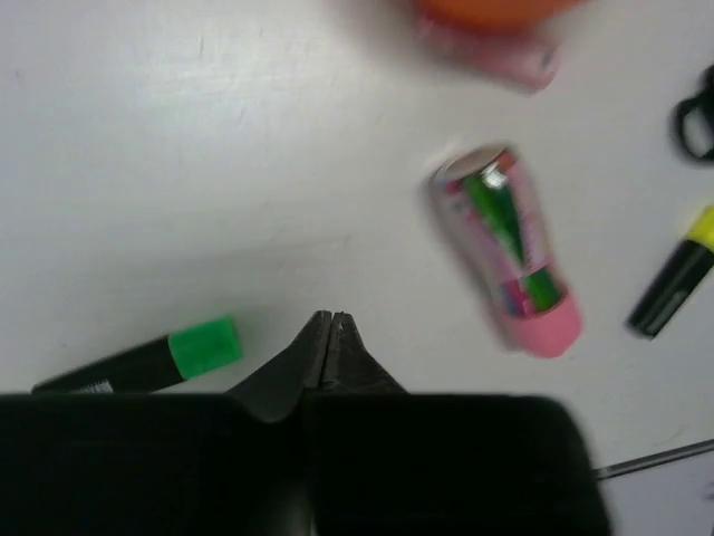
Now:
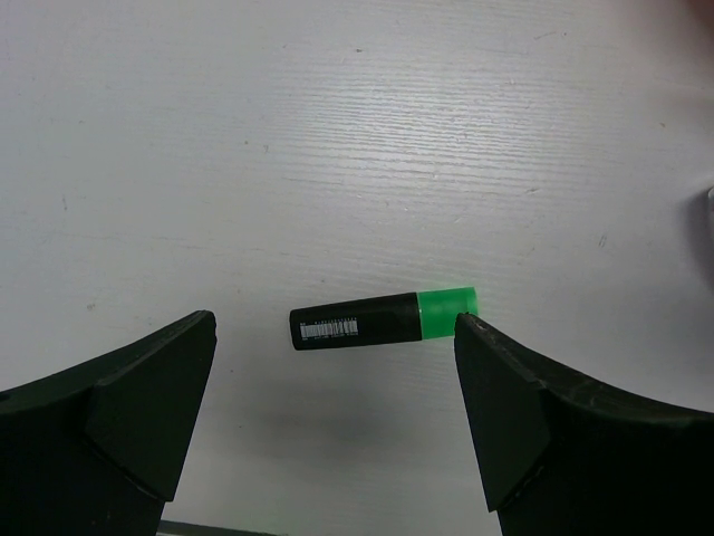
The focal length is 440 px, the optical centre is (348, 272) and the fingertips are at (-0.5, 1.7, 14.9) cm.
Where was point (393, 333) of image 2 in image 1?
[151, 382]
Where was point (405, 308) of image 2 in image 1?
[157, 356]
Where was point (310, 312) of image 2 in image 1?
[54, 383]
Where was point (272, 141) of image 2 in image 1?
out of view
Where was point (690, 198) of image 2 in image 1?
[421, 182]
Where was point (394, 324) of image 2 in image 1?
[150, 373]
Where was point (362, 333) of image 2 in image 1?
[118, 391]
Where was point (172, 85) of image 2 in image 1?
out of view
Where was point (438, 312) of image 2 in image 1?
[194, 349]
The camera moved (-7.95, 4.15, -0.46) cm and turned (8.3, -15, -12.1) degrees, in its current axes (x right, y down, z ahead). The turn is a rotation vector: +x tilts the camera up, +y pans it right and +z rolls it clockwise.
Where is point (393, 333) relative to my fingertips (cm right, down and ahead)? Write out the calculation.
Match in image 1: (151, 382)
Lens distortion: small
Without the rotation = (151, 382) rotated by (-8.3, 15, 12.1) degrees = (248, 409)
Shift in x = 248 - 393 = -145 px
Pixels from centre = 248 - 348 = -100 px
Depth = (focal length · move right - pixels from centre · move ahead) / shift = (440 · (-7.95) - (-100) · (-0.46)) / (-145) = (-3498 - 46) / (-145) = -3544 / (-145) = 24.4 cm
Right of the camera = (x - centre x) · depth / focal length = (393 - 348) · 24.4 / 440 = 2.5 cm
Down from the camera = (y - centre y) · depth / focal length = (333 - 272) · 24.4 / 440 = 3.4 cm
From the fingertips = (right, down, depth) - fingertips = (2.5, 3.4, 24.4) - (-0.5, 1.7, 14.9) = (3.0, 1.7, 9.5) cm
Would closing now pinch that exact spot? no
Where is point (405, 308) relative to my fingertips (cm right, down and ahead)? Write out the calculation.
Match in image 1: (157, 356)
Lens distortion: small
Without the rotation = (157, 356) rotated by (-8.3, 15, 12.1) degrees = (259, 386)
Shift in x = 259 - 405 = -146 px
Pixels from centre = 259 - 348 = -89 px
Depth = (focal length · move right - pixels from centre · move ahead) / shift = (440 · (-7.95) - (-89) · (-0.46)) / (-146) = (-3498 - 40.94) / (-146) = -3538.94 / (-146) = 24.2 cm
Right of the camera = (x - centre x) · depth / focal length = (405 - 348) · 24.2 / 440 = 3.1 cm
Down from the camera = (y - centre y) · depth / focal length = (308 - 272) · 24.2 / 440 = 2.0 cm
From the fingertips = (right, down, depth) - fingertips = (3.1, 2.0, 24.2) - (-0.5, 1.7, 14.9) = (3.6, 0.3, 9.3) cm
Would closing now pinch that exact spot? no
